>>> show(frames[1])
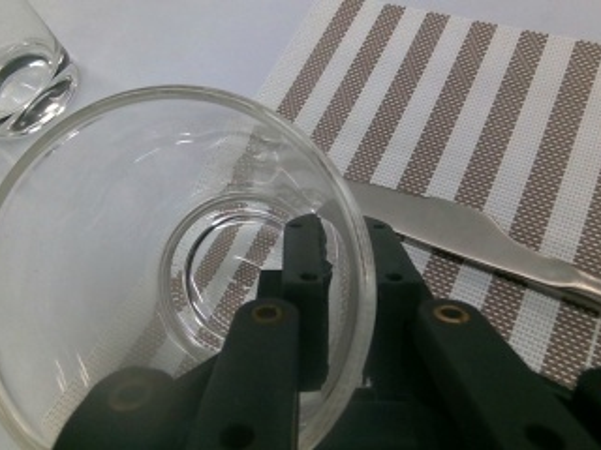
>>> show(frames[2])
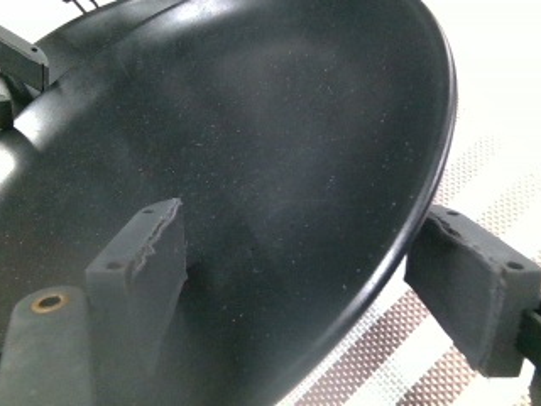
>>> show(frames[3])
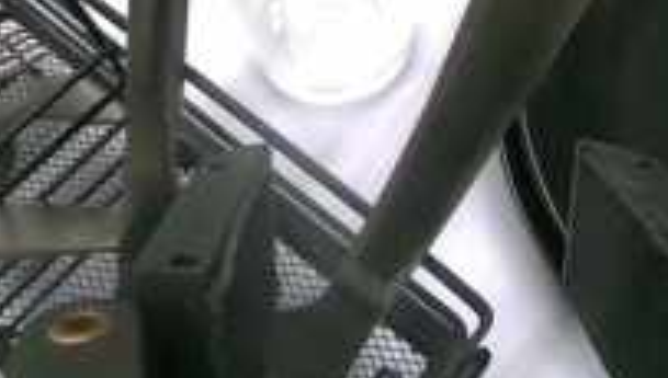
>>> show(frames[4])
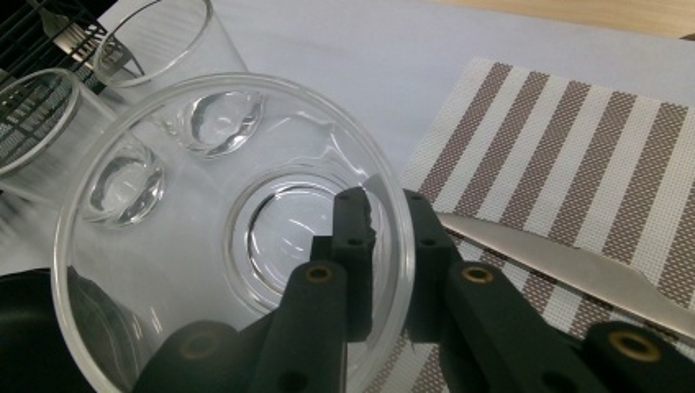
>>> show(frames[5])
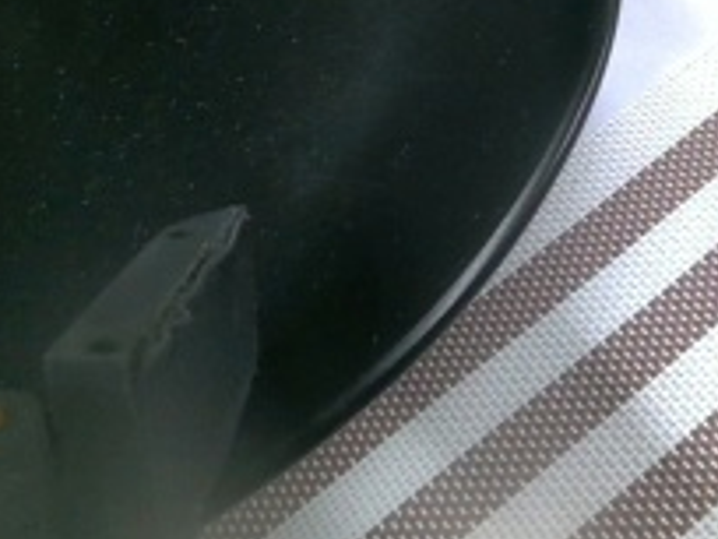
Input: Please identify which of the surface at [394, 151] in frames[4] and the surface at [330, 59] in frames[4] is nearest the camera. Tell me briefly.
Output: the surface at [394, 151] in frames[4]
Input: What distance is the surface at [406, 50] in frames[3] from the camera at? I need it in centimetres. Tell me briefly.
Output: Somewhere near 27.2 centimeters.
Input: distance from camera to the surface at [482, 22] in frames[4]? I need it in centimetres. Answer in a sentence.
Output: The camera is 24.8 centimeters from the surface at [482, 22] in frames[4].
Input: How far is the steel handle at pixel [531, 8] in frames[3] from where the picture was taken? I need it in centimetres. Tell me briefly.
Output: Somewhere near 8.8 centimeters.
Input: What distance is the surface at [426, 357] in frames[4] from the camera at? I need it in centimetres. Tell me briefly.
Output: Depth: 16.1 centimeters.
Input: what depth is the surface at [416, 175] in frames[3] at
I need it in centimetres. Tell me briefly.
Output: About 9.5 centimeters.
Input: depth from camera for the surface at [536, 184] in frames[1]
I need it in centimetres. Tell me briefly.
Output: Looks like 15.7 centimeters.
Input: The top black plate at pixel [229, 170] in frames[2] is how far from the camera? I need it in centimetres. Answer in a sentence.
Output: It's roughly 15.4 centimeters from the lens.
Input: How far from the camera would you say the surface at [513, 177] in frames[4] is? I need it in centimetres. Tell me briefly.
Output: About 19.0 centimeters from the camera.
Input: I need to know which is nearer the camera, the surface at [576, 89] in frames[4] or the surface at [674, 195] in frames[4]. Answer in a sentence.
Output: The surface at [674, 195] in frames[4] is closer.
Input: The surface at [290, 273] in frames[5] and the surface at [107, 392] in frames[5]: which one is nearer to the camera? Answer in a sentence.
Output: The surface at [107, 392] in frames[5] is nearer the lens.
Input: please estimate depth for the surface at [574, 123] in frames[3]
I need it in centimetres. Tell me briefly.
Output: About 24.6 centimeters from the camera.
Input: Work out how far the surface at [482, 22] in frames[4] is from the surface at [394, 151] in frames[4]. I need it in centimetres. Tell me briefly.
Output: Around 12.0 centimeters, point to point.
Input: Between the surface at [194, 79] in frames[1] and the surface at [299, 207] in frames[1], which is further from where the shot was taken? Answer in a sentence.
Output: The surface at [194, 79] in frames[1] is deeper.
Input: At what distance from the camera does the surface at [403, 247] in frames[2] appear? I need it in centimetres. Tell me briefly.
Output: 7.8 centimeters or so.
